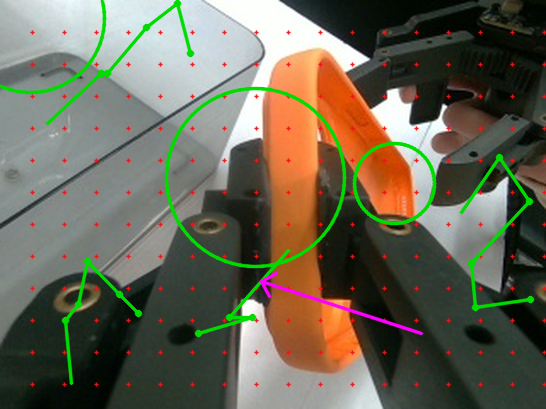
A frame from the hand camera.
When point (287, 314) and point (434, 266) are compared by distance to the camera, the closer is point (434, 266).
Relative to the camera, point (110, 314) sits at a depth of 55 millimeters.
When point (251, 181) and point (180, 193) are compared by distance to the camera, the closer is point (251, 181).
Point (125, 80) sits 289 millimeters from the camera.
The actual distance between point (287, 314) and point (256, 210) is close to 26 millimeters.
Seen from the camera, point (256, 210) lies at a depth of 84 millimeters.
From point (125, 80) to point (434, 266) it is 290 millimeters.
